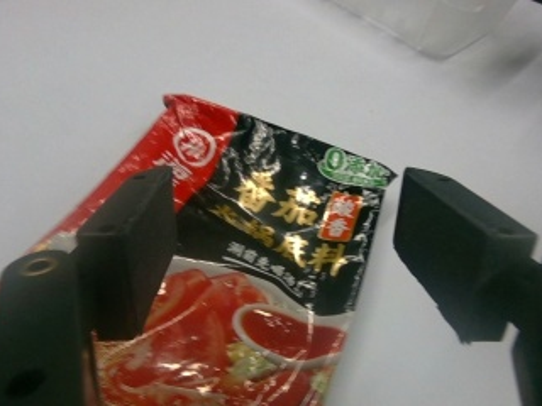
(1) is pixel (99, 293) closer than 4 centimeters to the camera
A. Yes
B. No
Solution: B
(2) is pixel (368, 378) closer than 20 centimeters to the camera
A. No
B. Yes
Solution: B
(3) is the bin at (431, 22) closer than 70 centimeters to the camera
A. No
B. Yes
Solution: B
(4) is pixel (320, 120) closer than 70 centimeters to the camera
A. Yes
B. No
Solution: A
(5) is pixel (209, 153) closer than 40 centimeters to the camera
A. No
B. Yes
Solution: B
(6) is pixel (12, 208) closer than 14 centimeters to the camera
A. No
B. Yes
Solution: A
